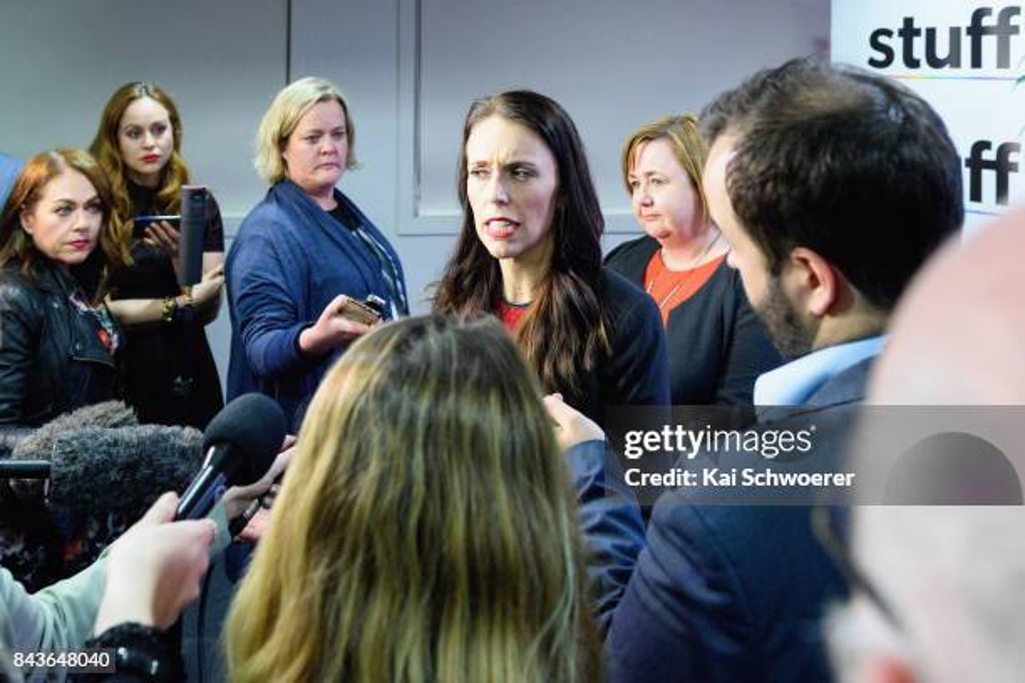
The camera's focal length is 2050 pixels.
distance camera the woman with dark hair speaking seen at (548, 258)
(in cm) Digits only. 284
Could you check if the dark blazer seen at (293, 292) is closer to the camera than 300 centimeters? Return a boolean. false
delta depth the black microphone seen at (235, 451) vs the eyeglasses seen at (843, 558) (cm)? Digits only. 37
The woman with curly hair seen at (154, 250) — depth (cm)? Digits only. 429
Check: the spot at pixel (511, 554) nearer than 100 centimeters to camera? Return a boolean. false
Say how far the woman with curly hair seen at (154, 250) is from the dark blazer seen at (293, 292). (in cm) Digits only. 77
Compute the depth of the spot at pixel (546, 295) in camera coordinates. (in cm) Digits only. 279
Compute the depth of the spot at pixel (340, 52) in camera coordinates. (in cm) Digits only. 590
